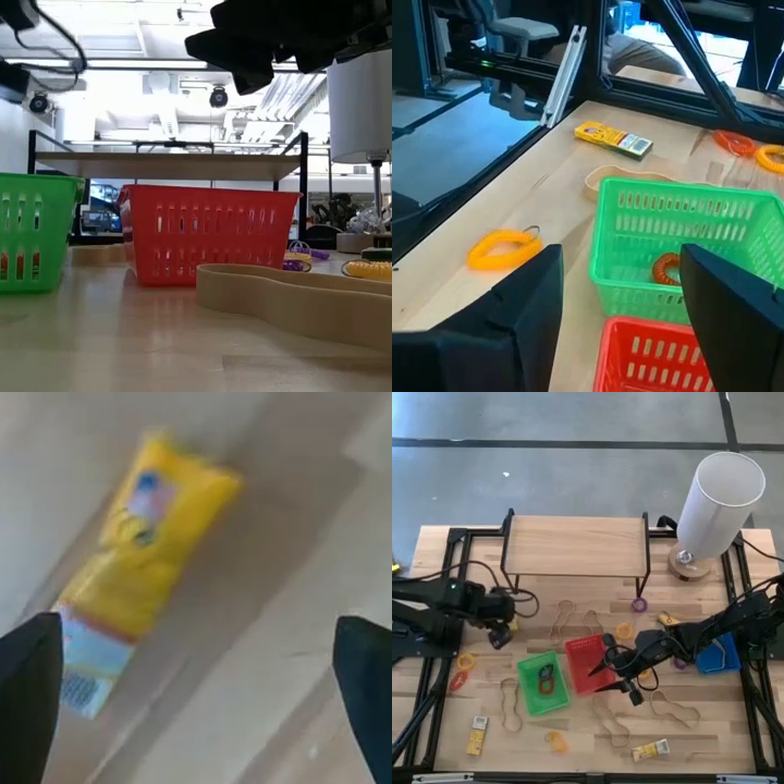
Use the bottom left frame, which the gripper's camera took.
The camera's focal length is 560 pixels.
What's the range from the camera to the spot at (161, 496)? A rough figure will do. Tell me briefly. It's roughly 17cm from the lens.
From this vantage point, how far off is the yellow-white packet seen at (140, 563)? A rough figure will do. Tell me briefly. Maybe 17cm.
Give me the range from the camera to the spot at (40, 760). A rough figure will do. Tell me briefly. Its depth is about 9cm.
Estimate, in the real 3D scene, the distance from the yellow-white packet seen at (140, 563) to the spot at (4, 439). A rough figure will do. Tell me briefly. It comes to 7cm.
